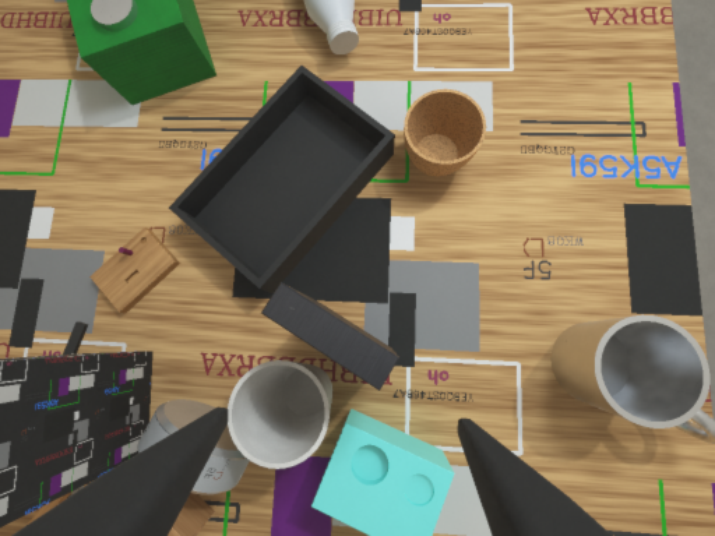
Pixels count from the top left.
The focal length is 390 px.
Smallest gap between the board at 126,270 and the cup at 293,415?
~15.1 centimetres
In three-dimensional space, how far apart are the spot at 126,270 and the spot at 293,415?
~21.4 centimetres
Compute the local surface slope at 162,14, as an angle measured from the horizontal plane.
~0 degrees
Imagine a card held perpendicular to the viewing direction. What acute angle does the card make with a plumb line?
~80 degrees
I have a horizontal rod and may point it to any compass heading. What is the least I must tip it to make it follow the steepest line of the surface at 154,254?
~1 degree
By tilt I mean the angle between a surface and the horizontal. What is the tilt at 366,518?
~0 degrees
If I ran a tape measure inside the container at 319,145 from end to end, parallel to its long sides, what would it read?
~17.2 centimetres
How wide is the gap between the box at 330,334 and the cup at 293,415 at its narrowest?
~2.1 centimetres
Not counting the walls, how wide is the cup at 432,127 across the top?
~6.4 centimetres
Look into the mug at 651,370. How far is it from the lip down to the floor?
~7.6 centimetres
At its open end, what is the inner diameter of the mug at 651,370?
~6.8 centimetres
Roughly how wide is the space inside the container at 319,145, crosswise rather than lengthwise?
~10.3 centimetres
